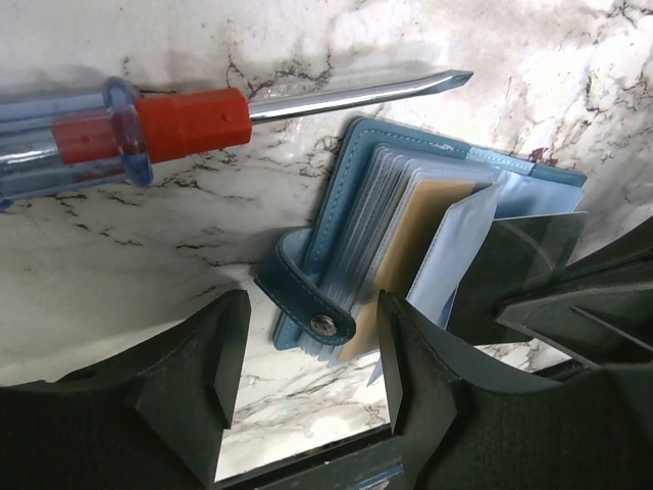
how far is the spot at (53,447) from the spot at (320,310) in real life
roughly 8.7 centimeters
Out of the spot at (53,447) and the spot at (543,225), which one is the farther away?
The spot at (543,225) is further away.
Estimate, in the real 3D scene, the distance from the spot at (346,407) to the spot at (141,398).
20.0 centimeters or so.
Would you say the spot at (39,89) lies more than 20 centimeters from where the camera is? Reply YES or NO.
NO
